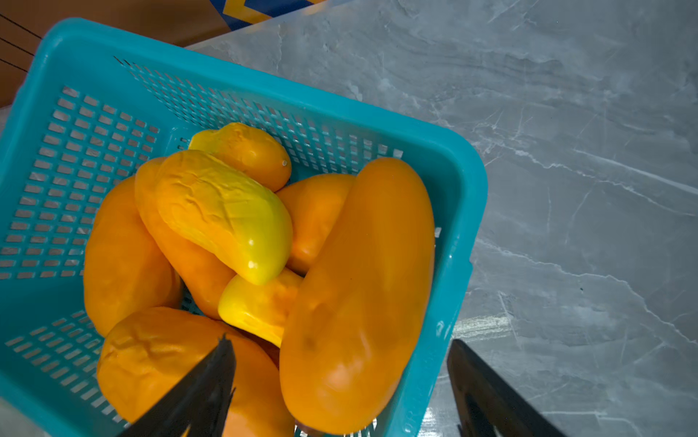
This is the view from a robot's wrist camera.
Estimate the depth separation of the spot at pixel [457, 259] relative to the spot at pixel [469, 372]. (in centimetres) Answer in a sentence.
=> It's 5.4 cm farther away.
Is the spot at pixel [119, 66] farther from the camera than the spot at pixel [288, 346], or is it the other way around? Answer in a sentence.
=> The spot at pixel [119, 66] is more distant.
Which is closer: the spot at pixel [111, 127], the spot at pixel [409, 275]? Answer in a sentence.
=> The spot at pixel [409, 275] is closer.
